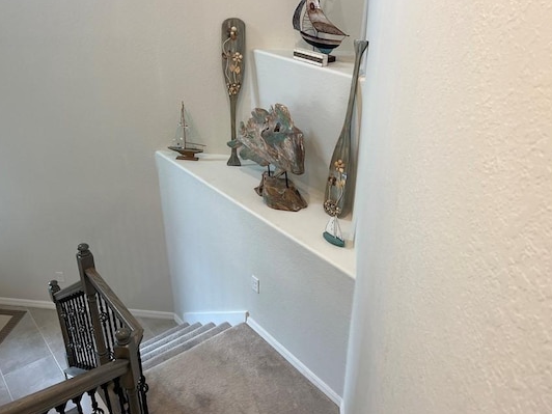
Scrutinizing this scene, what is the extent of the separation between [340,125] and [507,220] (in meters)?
2.57

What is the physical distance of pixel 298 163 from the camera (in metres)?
3.16

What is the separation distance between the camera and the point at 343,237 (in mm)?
2860

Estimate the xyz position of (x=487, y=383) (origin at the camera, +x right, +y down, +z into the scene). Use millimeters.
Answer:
(288, 241, 637)

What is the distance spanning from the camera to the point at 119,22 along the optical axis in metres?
3.79

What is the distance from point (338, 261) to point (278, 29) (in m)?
2.07

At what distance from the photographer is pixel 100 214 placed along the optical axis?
467 centimetres

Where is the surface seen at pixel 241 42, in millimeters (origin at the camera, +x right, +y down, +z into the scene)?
(-285, -1345, 3749)

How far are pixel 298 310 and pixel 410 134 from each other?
208 cm

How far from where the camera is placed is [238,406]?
9.26 feet

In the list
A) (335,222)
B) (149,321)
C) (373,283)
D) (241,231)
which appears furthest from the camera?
(149,321)

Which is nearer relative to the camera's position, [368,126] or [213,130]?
[368,126]

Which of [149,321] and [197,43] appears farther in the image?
[149,321]

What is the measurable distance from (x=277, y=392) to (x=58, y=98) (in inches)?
125

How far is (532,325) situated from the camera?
1.73ft

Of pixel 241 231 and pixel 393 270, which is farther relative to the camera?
pixel 241 231

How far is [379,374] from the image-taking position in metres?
1.45

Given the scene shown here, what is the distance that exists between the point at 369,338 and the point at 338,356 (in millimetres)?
1172

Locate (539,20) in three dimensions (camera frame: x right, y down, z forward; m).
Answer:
(0.29, -0.21, 0.52)

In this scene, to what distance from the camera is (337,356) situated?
2784 millimetres

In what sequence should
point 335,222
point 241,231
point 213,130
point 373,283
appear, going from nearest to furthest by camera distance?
point 373,283 → point 335,222 → point 241,231 → point 213,130

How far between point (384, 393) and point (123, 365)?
43.4 inches

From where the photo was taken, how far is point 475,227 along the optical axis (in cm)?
68
